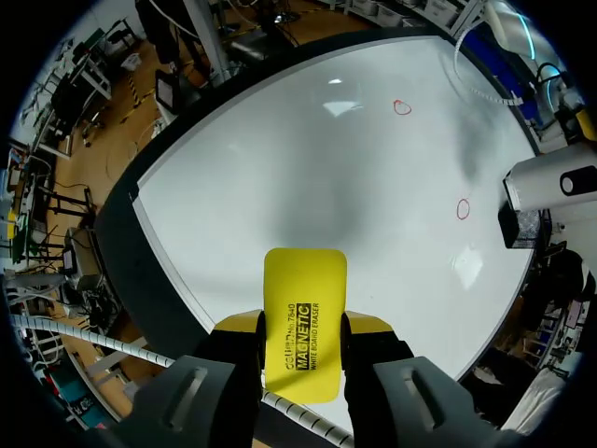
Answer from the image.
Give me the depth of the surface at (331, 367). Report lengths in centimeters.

About 8.9 cm from the camera.

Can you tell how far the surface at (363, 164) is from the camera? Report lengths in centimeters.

Approximately 21.1 cm.

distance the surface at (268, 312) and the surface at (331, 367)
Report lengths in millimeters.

My estimate is 48 mm.

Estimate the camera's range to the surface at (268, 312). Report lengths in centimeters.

Maybe 9.5 cm.

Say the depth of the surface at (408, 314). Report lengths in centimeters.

The surface at (408, 314) sits about 19.8 cm away.

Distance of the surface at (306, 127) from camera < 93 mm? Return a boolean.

false

